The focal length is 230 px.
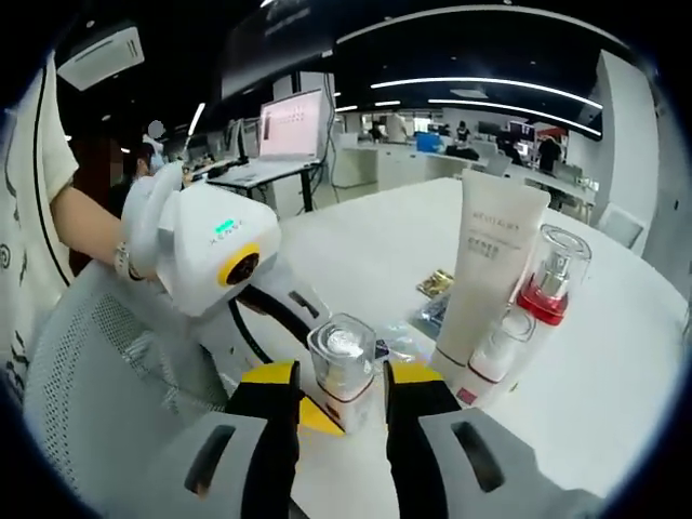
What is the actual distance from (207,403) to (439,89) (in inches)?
229.89

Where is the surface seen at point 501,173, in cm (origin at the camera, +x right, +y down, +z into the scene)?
(138.0, -75.7, 154.2)

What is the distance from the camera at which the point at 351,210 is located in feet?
2.100

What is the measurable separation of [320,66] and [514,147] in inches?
159.81

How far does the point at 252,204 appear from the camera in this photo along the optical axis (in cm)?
10.4

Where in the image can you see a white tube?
[489, 271]

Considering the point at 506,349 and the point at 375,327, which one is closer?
the point at 506,349

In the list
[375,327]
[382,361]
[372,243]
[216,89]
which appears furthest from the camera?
[216,89]

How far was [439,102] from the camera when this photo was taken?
156.62 inches

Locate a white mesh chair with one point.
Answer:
(85, 368)

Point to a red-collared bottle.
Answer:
[551, 277]

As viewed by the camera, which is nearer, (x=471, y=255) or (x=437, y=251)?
(x=471, y=255)

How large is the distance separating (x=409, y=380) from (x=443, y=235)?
17.54 inches

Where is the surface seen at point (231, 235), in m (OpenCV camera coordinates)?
(-0.049, -0.011, 0.093)

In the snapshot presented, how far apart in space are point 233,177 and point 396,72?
16.014ft

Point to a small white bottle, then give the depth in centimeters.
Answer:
(492,357), 10.5 centimeters

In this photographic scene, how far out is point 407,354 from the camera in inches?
8.86

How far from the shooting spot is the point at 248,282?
146mm

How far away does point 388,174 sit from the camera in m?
2.822

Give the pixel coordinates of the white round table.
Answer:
(606, 378)

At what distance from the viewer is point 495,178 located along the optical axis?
0.362 ft

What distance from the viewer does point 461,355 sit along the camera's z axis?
6.54 inches
